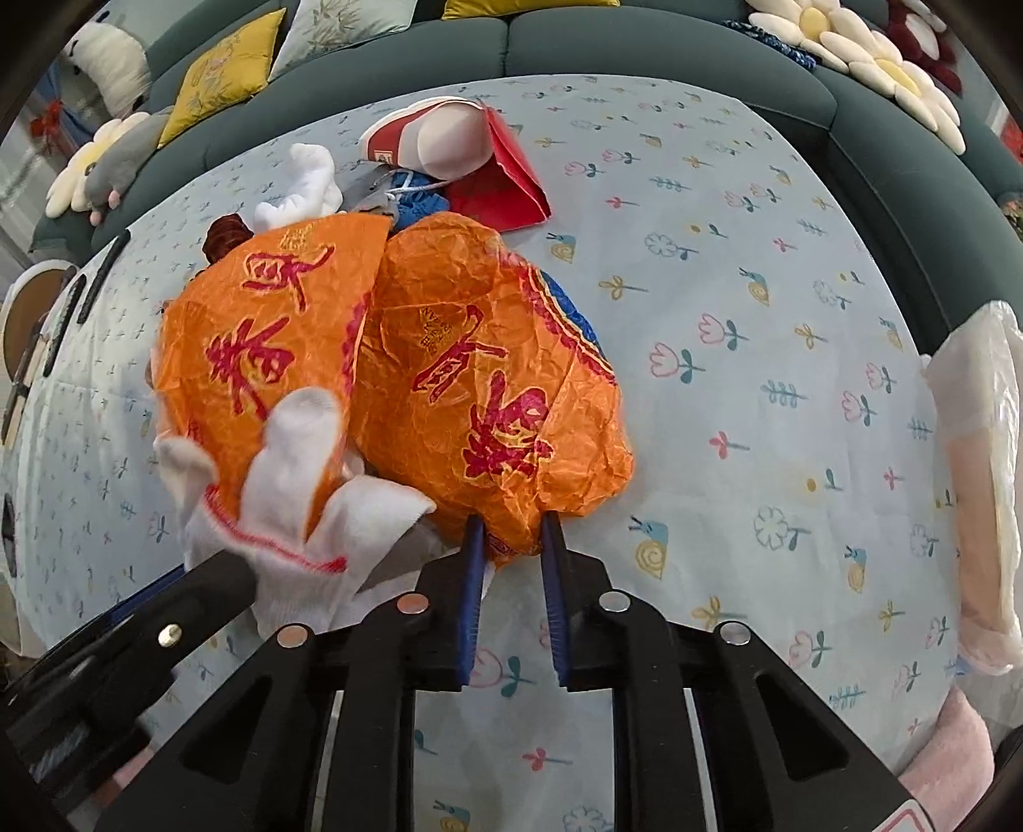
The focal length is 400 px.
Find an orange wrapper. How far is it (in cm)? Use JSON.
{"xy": [488, 397], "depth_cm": 11.5}
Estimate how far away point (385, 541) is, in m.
0.110
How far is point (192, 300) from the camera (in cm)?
10.6
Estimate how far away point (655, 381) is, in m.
0.147
